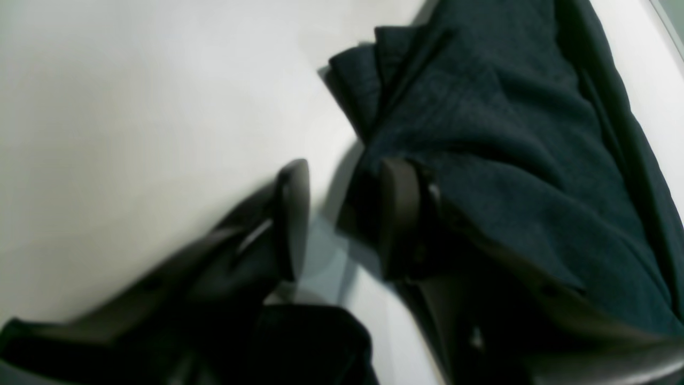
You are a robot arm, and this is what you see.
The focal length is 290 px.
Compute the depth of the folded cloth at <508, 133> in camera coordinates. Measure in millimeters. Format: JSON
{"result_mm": 145}
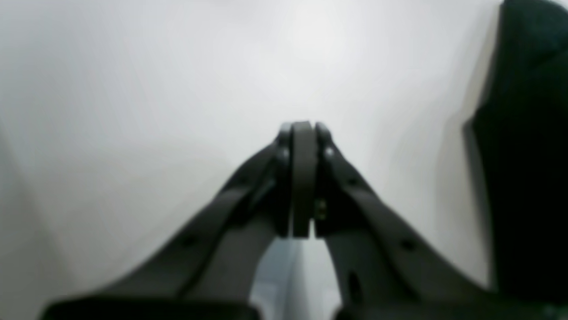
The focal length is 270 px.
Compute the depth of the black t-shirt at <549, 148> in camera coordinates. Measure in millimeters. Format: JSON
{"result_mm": 115}
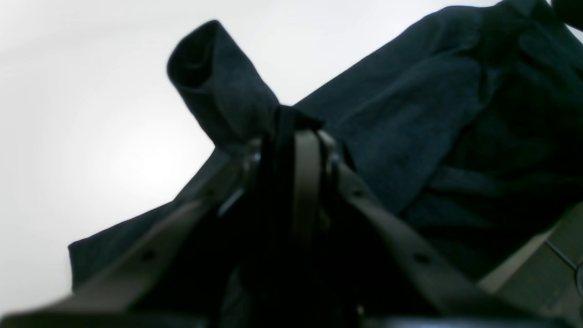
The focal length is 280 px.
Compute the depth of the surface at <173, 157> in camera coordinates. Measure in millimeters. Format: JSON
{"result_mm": 212}
